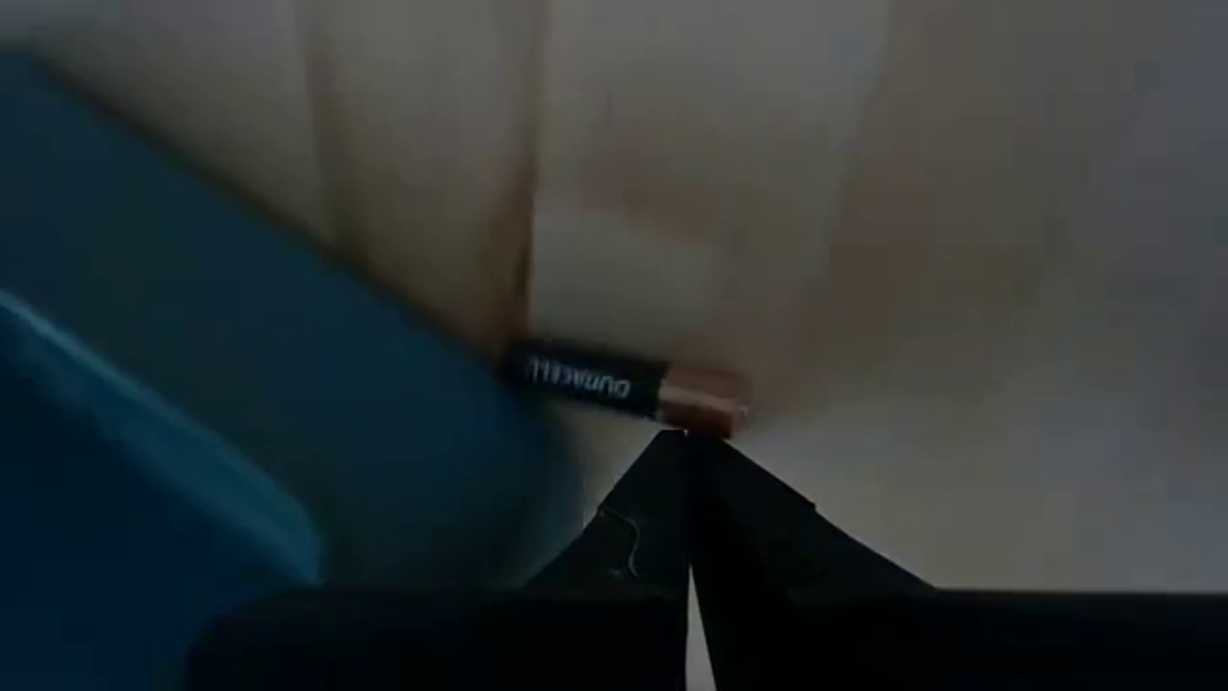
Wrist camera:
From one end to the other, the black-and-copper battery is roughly 4 centimeters.
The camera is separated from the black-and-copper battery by 10 centimeters.
